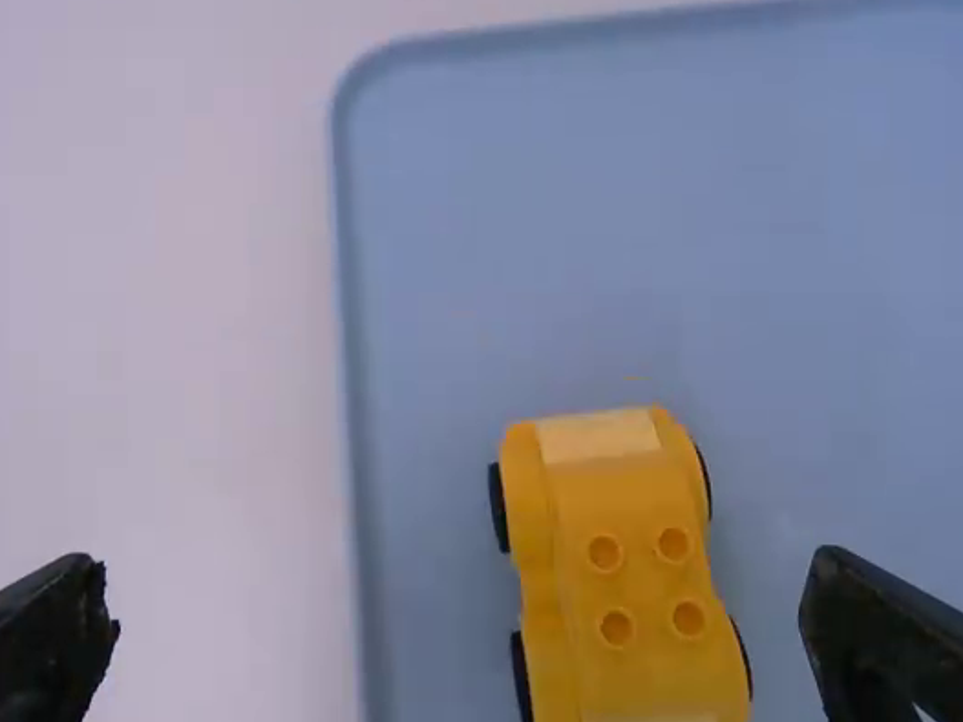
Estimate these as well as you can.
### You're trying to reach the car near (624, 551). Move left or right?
right

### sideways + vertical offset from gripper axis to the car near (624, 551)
right 1.6 inches / down 1.9 inches

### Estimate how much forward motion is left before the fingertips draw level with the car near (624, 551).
2.3 inches

